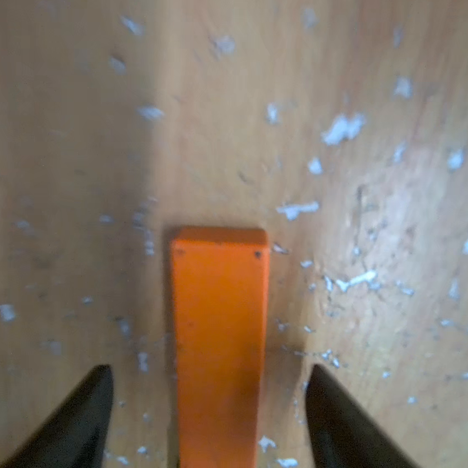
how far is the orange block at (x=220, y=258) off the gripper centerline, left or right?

Right 0.5 cm

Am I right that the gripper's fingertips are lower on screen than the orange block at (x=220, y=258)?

Yes

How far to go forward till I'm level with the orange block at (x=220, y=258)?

0.6 cm

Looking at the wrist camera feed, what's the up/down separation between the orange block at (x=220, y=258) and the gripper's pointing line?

Up 4.2 cm

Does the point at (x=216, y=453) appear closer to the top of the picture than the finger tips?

No

